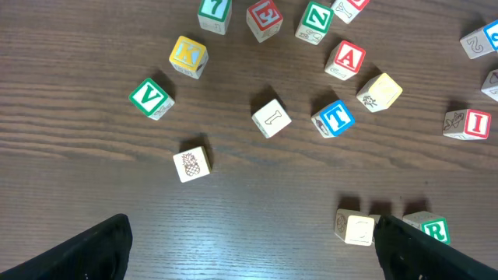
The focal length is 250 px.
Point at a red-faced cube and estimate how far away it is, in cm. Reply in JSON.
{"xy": [346, 57], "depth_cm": 27.7}
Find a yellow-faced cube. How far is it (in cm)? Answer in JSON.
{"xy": [379, 93], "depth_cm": 27.8}
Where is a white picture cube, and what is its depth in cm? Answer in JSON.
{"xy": [270, 117], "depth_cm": 26.7}
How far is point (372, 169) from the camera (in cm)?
30.5
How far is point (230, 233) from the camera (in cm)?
28.9
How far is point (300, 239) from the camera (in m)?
0.29
